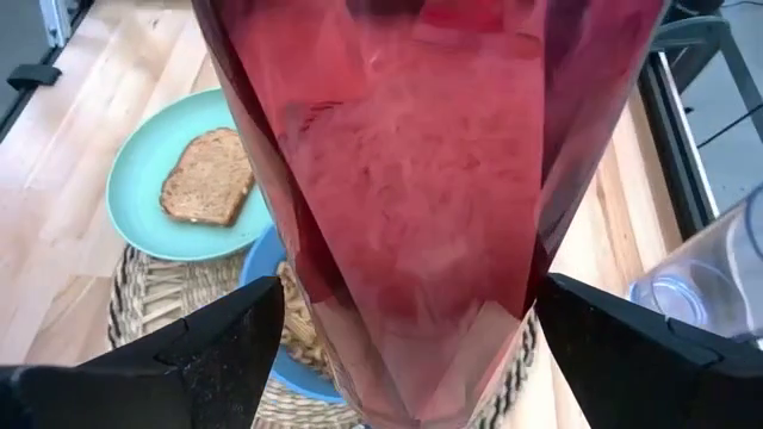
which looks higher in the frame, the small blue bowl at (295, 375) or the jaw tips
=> The jaw tips
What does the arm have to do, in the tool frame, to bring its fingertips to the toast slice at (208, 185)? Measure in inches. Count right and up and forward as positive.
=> -6.9, -1.8, 10.4
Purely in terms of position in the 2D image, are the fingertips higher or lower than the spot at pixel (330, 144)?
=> Lower
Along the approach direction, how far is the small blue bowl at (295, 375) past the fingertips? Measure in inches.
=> 4.1
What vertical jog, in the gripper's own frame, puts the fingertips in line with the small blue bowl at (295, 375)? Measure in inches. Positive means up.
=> -5.1
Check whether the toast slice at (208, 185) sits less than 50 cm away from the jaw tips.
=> Yes
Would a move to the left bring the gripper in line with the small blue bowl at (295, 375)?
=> Yes
